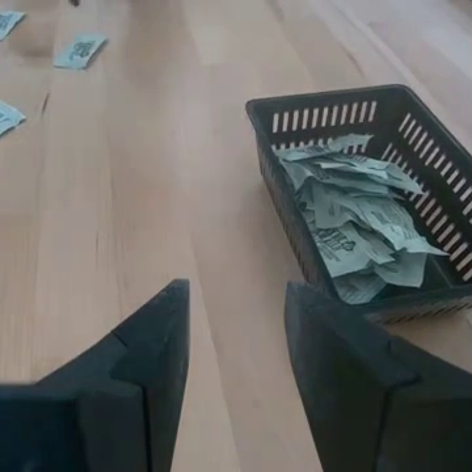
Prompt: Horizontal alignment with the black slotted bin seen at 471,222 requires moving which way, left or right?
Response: right

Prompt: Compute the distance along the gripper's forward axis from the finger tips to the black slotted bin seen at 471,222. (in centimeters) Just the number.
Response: 12.6

